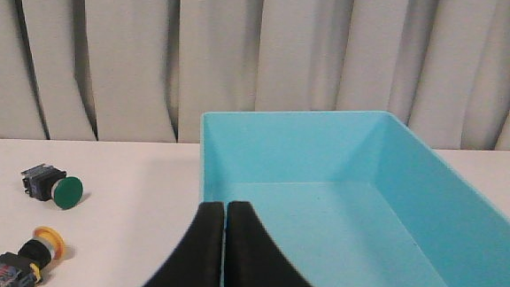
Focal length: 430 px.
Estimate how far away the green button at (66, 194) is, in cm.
48.1
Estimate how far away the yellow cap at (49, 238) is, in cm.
43.0
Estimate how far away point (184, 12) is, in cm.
59.5
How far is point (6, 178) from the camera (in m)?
0.59
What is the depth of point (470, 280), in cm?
36.4
